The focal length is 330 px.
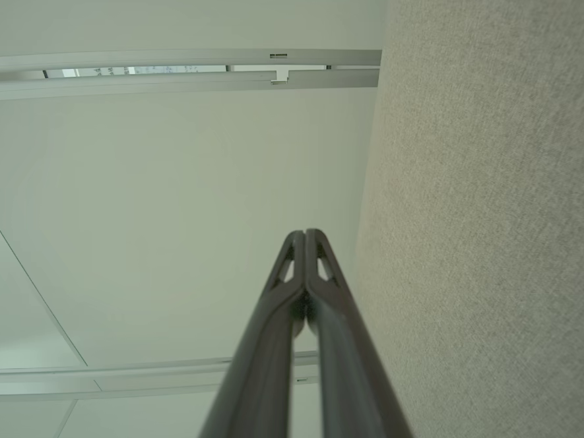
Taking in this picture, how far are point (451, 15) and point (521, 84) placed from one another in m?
0.091

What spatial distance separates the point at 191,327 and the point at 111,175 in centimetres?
58.4

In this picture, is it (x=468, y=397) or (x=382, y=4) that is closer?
(x=468, y=397)

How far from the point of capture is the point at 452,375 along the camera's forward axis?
24.6 centimetres

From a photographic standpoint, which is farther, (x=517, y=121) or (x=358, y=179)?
(x=358, y=179)

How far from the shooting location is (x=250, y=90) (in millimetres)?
693

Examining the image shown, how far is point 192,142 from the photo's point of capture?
0.747m

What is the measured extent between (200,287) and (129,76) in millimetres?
622

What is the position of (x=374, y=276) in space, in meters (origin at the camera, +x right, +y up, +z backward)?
(0.109, -0.076, -0.430)

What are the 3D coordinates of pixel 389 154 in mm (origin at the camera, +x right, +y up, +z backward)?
(105, 71, -351)

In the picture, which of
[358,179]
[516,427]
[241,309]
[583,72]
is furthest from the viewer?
[241,309]

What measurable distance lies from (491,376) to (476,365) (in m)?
0.015

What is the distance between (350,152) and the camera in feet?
2.588

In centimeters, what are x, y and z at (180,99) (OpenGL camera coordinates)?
(-24.0, 25.8, -69.2)

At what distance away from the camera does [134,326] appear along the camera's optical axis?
1086 mm

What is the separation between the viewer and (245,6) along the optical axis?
0.606 m

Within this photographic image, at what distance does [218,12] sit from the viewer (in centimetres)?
61.0

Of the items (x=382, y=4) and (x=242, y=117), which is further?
(x=242, y=117)

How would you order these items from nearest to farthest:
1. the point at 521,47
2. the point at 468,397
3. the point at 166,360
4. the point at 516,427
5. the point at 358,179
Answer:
1. the point at 521,47
2. the point at 516,427
3. the point at 468,397
4. the point at 358,179
5. the point at 166,360

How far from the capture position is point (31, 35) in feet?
1.990

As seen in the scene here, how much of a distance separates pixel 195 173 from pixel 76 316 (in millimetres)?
681

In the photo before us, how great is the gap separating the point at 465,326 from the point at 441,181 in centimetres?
10.4

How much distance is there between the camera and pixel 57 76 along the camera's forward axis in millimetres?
642
